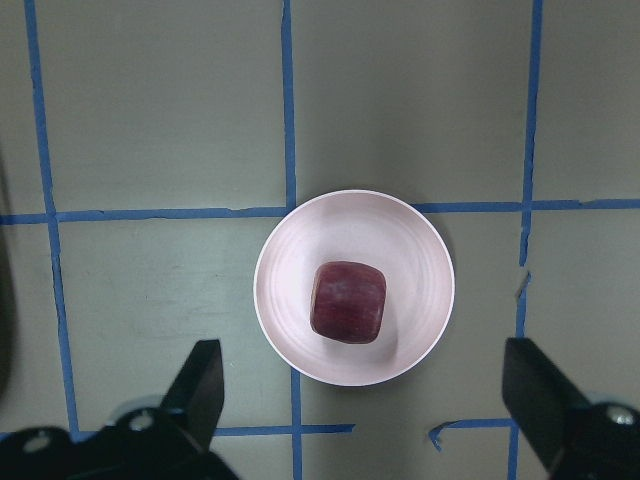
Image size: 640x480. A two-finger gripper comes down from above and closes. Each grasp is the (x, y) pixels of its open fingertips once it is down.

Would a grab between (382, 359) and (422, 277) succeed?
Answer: No

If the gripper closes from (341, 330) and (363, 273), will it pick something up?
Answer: No

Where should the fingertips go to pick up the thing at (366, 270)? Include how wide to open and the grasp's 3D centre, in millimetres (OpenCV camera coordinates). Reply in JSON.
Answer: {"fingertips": [[302, 291], [390, 307]], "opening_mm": 83, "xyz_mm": [17, 56, 428]}

